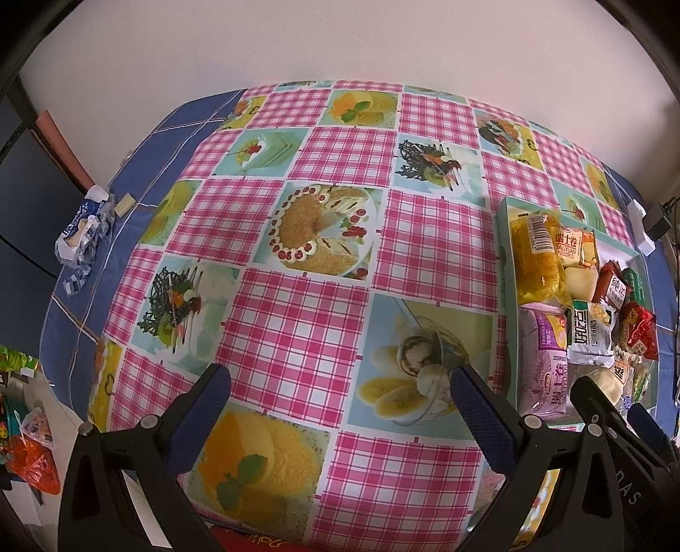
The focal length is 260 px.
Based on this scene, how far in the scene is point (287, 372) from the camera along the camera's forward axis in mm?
211

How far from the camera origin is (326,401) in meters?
0.200

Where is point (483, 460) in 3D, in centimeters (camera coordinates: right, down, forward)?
(12.4, 14.5, 16.4)

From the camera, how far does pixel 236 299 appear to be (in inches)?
9.49

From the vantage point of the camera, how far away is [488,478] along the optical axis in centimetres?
15.5

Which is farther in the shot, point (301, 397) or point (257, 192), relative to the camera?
point (257, 192)

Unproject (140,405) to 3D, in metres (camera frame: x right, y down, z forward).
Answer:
(-0.214, 0.122, 0.201)

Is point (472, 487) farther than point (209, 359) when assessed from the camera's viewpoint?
No

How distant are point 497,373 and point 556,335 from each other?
0.065m

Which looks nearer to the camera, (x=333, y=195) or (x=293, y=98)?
(x=333, y=195)

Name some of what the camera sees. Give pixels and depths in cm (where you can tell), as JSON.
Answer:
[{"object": "box", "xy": [506, 272], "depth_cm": 21.6}, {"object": "crumpled blue-white wrapper", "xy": [81, 229]}, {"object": "yellow pack", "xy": [538, 259], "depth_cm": 18.1}]

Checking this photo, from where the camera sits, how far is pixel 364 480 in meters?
0.170

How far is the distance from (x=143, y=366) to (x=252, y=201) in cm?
23.1

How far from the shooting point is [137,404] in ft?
0.660

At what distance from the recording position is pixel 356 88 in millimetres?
370

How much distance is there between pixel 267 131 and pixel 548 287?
43.0 centimetres

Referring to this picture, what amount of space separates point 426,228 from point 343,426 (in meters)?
0.206

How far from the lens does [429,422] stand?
0.185 m
